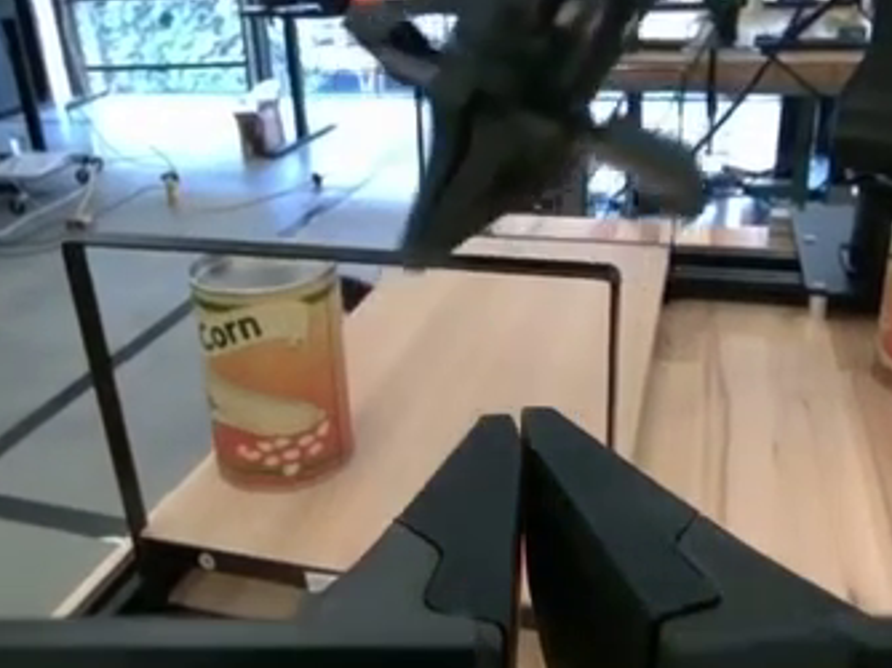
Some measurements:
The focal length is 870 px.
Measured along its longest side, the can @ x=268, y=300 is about 10.3 cm.
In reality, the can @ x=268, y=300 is 6.1 cm wide.
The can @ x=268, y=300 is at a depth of 36.3 cm.
